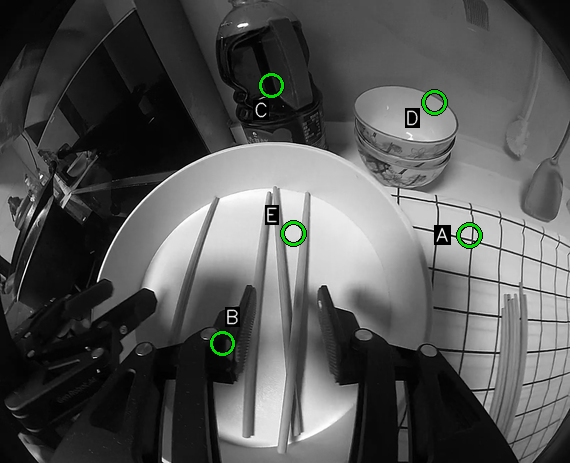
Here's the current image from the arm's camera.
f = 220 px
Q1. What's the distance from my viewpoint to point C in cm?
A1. 17.6 cm

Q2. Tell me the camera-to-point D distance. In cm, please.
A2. 16.5 cm

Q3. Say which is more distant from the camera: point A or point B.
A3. point A

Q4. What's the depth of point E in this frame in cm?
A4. 20.6 cm

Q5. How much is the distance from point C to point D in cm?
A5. 18.0 cm

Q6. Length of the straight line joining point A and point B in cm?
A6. 24.7 cm

